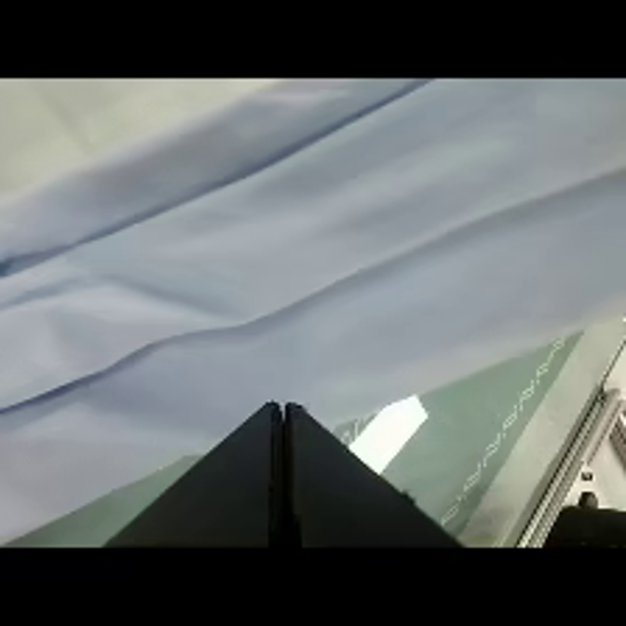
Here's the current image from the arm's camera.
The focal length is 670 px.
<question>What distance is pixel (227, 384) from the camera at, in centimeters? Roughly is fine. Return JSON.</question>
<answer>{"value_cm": 39}</answer>
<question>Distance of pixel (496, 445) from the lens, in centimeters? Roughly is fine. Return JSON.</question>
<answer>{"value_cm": 54}</answer>
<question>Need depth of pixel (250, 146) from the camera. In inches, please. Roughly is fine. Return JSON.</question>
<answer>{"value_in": 17}</answer>
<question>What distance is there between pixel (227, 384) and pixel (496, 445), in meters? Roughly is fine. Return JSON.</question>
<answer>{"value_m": 0.26}</answer>
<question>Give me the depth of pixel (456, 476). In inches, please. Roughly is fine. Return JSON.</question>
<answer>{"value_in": 20}</answer>
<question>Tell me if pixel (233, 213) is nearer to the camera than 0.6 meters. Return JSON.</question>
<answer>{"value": true}</answer>
